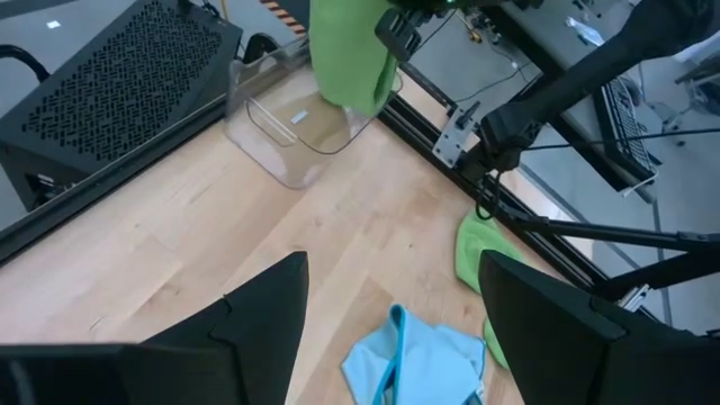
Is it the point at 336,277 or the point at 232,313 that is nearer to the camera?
the point at 232,313

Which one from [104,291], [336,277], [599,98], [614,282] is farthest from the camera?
[599,98]

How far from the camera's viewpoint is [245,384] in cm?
6.3

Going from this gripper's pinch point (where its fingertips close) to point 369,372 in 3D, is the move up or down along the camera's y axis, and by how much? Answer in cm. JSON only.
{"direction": "down", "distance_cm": 17.5}

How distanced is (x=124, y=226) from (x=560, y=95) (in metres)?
0.624

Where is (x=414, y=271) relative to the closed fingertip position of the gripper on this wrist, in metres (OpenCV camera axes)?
(0.068, 0.080, 0.441)

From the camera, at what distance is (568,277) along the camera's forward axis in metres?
0.722

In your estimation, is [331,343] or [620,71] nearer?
[331,343]

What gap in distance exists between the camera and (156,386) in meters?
0.040

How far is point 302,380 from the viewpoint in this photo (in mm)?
402

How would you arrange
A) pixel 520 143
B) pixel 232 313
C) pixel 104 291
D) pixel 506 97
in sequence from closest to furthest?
pixel 232 313 → pixel 104 291 → pixel 520 143 → pixel 506 97

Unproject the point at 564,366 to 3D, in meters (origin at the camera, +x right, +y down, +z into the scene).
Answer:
(0.039, 0.031, 0.070)

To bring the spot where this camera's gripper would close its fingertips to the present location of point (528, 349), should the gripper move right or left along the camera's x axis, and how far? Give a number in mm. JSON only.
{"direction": "right", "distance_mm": 27}

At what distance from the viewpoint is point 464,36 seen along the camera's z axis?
3.057m

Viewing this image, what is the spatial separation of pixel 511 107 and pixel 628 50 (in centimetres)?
18.5

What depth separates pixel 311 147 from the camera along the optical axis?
0.569 meters

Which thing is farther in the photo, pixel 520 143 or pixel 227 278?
pixel 520 143

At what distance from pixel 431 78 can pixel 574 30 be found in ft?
4.912

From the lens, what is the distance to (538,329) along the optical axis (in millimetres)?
77

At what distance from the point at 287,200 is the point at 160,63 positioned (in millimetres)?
600

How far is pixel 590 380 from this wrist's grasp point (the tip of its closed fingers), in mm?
56

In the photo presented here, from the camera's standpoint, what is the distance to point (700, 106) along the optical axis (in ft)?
14.000

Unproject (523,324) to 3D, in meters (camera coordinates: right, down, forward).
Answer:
(0.037, 0.027, 0.083)

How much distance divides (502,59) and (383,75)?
3106 mm

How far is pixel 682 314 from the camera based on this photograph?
8.732 feet

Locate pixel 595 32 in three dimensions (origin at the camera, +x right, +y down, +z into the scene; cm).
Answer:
(73.1, -54.6, 112.9)

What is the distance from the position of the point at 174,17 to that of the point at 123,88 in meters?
0.286
